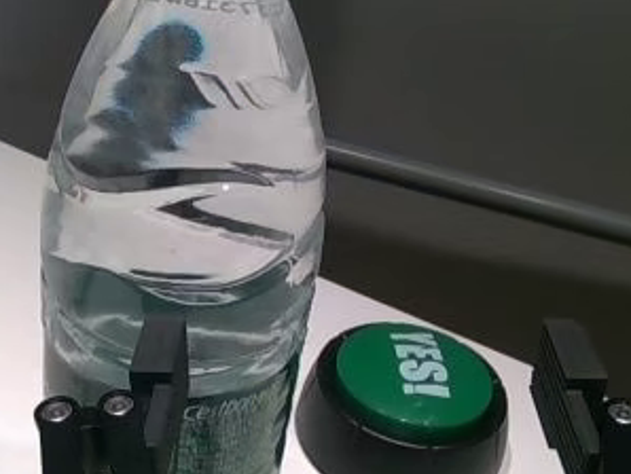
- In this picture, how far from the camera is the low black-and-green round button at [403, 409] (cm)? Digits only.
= 31.0
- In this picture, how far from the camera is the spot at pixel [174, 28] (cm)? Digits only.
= 14.1
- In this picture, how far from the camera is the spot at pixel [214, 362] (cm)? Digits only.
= 16.8
